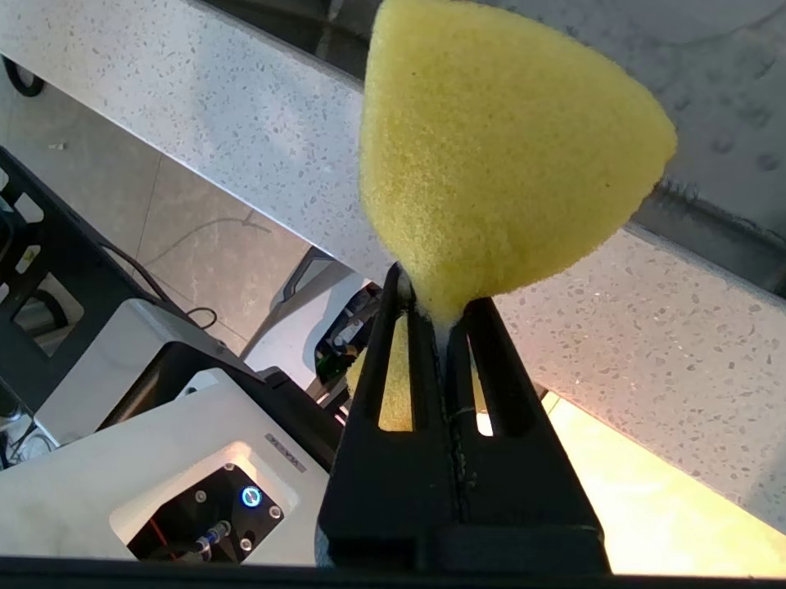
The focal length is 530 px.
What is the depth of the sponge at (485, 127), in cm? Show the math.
Actual span ≈ 4.9 cm
Opposite edges: (367, 216), (591, 49)
Span in pixels = √((591 − 367)² + (216 − 49)²) = 279 px
Depth = focal length × actual span ÷ span in pixels = 530 × 4.9 ÷ 279 = 9.3 cm
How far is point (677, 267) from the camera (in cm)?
25.7
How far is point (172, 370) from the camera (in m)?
0.435
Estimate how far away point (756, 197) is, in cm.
41.4
